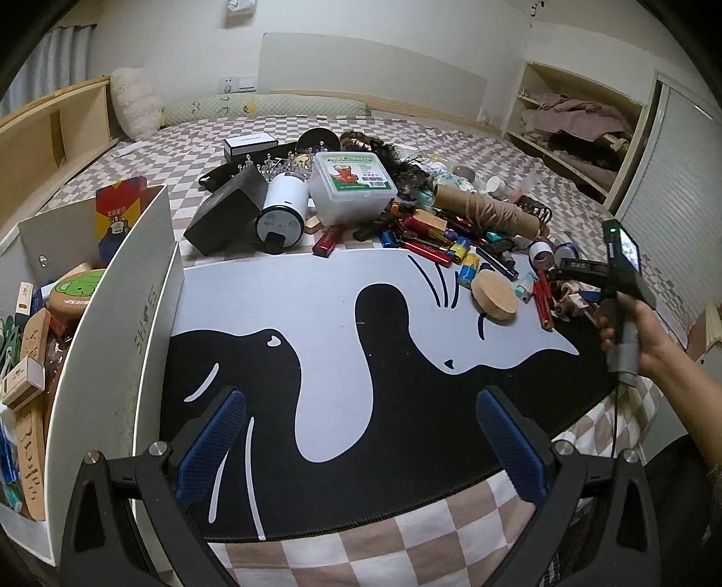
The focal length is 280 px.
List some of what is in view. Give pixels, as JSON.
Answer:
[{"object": "box", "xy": [113, 362]}]

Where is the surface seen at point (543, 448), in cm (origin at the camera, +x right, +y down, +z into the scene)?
(5.6, 4.2, 6.2)

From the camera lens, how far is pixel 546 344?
28.8 centimetres

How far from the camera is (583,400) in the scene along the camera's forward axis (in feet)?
0.760

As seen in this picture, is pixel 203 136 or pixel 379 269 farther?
pixel 203 136

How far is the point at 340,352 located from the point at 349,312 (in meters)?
0.051

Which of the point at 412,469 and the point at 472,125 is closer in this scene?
the point at 412,469

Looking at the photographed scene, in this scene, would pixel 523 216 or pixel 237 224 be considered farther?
pixel 523 216

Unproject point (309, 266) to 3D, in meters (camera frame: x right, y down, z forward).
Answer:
(-0.057, -0.051, 0.322)

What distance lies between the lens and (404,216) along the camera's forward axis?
0.405 m

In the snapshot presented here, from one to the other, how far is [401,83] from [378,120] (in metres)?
0.345

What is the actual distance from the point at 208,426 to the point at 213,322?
0.195 meters

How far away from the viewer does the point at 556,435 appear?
0.664 feet

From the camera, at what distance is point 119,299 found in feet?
0.420

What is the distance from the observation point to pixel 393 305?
0.968 feet

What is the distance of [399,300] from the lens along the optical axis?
0.993 ft

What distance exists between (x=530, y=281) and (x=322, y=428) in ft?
1.197

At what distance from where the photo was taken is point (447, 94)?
107.4 cm
